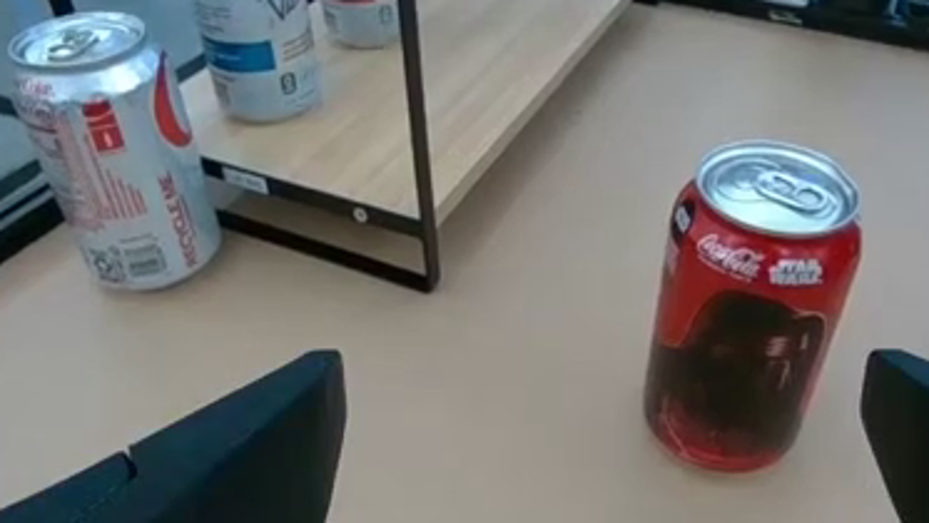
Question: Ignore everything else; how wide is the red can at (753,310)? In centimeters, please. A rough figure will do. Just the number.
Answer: 6

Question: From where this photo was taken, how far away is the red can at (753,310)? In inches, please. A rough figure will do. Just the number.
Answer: 11

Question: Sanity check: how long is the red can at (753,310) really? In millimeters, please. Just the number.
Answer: 133

